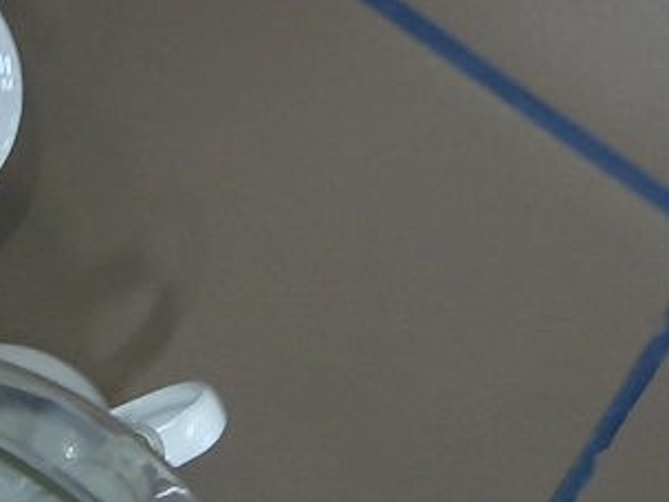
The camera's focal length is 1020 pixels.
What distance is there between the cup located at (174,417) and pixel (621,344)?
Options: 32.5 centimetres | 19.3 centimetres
19.3 centimetres
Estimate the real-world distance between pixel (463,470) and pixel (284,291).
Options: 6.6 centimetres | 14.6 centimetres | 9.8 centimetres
9.8 centimetres
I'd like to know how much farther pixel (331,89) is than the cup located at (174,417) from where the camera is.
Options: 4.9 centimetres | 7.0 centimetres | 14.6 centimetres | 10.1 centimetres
7.0 centimetres
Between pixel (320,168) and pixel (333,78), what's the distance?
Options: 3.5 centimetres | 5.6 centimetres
3.5 centimetres
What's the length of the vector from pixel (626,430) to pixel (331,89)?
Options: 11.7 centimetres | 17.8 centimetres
17.8 centimetres
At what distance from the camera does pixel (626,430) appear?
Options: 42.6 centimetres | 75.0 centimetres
42.6 centimetres
